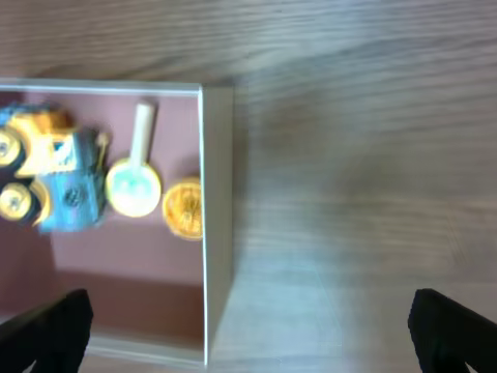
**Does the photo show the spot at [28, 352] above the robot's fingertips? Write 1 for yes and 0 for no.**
0.

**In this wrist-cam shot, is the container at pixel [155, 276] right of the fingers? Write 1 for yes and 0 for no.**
0

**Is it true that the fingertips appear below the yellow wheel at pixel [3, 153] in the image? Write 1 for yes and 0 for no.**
1.

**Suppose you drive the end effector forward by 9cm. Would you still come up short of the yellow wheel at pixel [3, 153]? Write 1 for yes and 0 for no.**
1

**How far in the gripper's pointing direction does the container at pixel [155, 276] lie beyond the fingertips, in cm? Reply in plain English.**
Around 19.5cm to go.

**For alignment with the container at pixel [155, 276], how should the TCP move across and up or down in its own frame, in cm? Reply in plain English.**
Move 9.1cm to the left and 15.1cm down.

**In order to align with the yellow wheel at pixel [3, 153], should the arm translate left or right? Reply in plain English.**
Easy: left.

